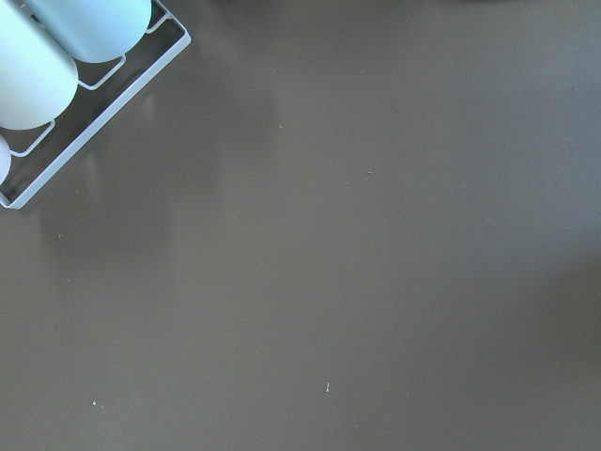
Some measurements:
Quick one: depth of the point at (385, 91) in cm? Digits only.

39.4

So how far away from us is the point at (118, 202) in this picture in cm? Digits only.

39.4

Any idea how far the point at (57, 395) is from the point at (118, 202) in cm? Digits only.

17.9

